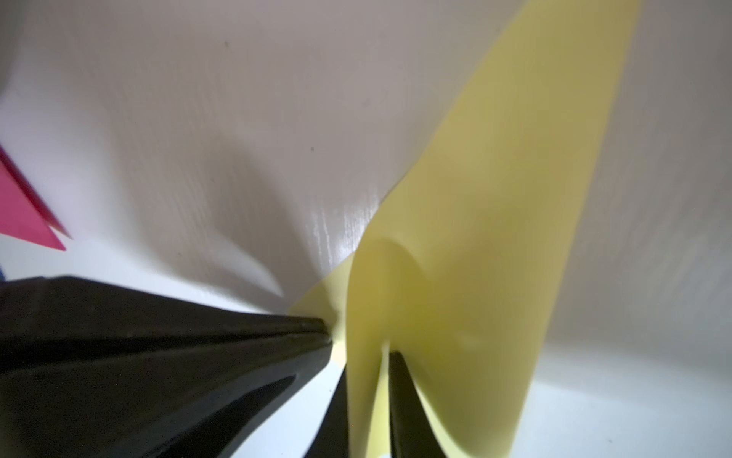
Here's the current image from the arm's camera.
distance camera to the spot at pixel 88,398: 4.6 cm
distance camera to the spot at pixel 495,439: 10.1 cm
distance camera to the spot at pixel 204,255: 10.6 cm
